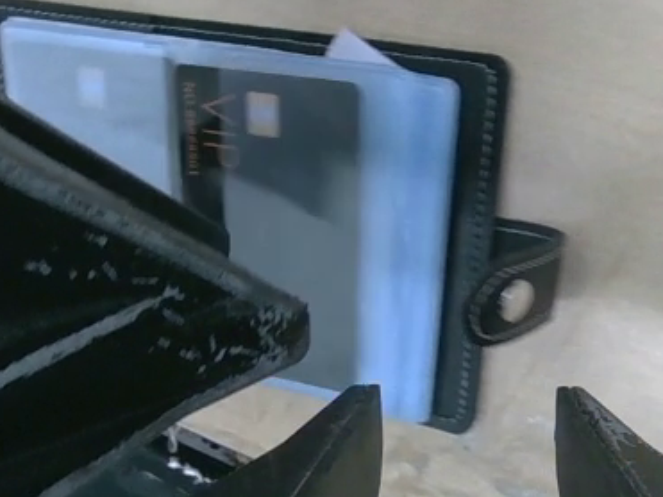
Is the point at <242, 431> nearer the camera than the point at <617, 254> is? Return a boolean. False
The point at <224, 154> or the point at <637, 33>, farther from camera? Reply in plain English. The point at <224, 154> is the more distant one.
how far is the point at <617, 254> from the point at <408, 240> in real life
Use m. Reply in plain English. That's roughly 0.053 m.
Which is at less depth: the point at <70, 324> or the point at <408, 240>? Reply in plain English. The point at <70, 324> is closer to the camera.
Along the viewing direction, how far away is the point at <142, 351> in m? Reply in plain English. About 0.134 m.
How far apart, point to point, are the point at <224, 154> and the point at <142, 351> in m? Reply in plain English. approx 0.094 m
